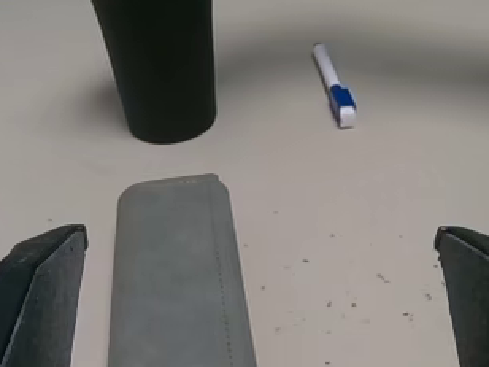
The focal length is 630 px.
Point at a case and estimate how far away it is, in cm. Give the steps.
Position in the image: (181, 321)
Edge pixels: (111, 322), (250, 328)
Size in pixels = √((250 - 111)² + (328 - 322)²) = 139 px
Physical size ≈ 5.6 cm
Depth = focal length · physical size / size in pixels = 630 · 5.6 / 139 = 25.4 cm
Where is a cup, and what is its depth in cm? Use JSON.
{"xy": [150, 32], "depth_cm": 34.5}
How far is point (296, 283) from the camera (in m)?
0.29
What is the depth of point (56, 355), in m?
0.10
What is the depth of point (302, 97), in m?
0.43
